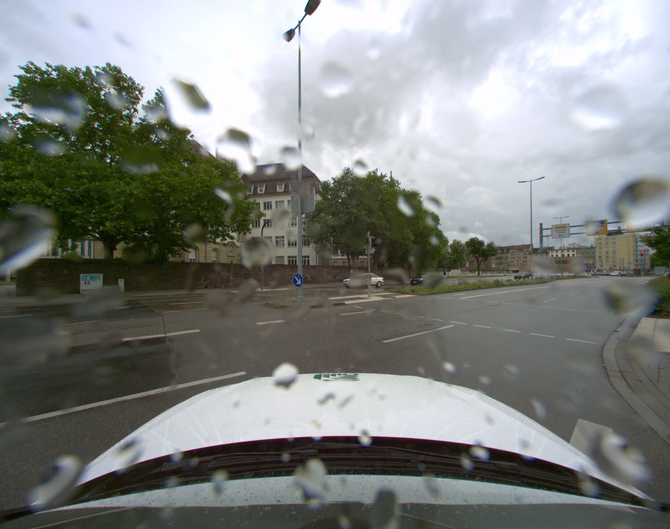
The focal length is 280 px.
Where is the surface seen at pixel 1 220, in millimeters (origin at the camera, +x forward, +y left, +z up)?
(18674, 22819, 2965)

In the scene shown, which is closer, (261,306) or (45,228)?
(261,306)

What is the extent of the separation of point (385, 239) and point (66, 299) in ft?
106

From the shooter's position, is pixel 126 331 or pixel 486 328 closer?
pixel 126 331

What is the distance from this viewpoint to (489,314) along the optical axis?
934 cm

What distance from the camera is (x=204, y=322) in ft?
24.2

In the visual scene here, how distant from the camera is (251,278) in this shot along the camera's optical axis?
2791cm

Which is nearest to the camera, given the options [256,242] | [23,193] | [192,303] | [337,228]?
[192,303]

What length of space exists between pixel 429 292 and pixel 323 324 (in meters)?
10.7

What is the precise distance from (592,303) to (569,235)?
28490 millimetres

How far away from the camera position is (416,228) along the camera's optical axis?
44500 mm

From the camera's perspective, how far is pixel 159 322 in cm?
729

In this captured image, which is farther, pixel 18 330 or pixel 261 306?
pixel 261 306

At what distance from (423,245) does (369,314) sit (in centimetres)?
4020

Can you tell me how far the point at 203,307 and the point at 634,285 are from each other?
18.1 metres

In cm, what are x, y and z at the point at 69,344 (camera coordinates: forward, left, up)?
(525, 514, -153)

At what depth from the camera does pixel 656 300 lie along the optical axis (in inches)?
367

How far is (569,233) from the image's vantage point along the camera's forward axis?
3463 centimetres

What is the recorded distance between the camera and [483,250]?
7669cm

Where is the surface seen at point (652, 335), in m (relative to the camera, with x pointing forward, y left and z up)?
(6.27, -7.19, -1.60)

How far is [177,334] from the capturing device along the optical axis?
6.21m

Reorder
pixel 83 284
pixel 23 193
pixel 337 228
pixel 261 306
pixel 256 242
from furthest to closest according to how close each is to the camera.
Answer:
pixel 256 242 > pixel 337 228 > pixel 83 284 > pixel 23 193 > pixel 261 306

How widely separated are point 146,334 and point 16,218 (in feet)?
89.4
